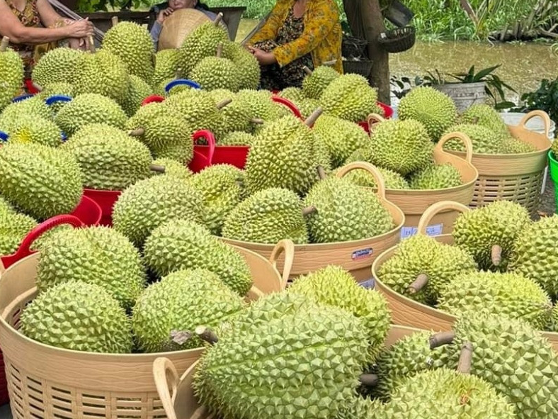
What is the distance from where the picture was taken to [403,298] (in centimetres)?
218

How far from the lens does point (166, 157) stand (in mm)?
3184

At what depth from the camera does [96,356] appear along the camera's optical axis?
69.2 inches

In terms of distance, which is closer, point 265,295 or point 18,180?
point 265,295

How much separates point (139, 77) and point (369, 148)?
135cm

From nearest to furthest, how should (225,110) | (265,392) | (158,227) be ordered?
1. (265,392)
2. (158,227)
3. (225,110)

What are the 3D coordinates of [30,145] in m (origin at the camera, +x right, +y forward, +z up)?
(-0.77, 2.64, 0.20)

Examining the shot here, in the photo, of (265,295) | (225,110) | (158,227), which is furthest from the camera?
(225,110)

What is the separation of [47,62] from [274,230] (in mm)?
1859

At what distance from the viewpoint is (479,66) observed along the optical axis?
13.8 metres

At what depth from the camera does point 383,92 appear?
235 inches

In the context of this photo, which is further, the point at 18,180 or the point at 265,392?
the point at 18,180

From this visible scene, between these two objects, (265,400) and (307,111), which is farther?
(307,111)

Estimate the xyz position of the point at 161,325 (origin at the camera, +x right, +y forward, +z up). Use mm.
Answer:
(-254, 1875, -251)

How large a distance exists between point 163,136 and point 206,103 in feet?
1.11

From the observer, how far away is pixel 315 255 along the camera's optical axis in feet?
8.20

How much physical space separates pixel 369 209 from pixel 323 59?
272cm

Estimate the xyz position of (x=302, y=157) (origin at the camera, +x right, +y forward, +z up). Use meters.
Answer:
(0.08, 2.87, 0.17)

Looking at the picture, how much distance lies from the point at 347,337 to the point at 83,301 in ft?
1.96

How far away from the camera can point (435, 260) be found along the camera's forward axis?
7.53 feet

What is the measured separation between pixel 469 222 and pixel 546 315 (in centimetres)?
50

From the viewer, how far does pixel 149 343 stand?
1889mm

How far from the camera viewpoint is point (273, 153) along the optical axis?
113 inches
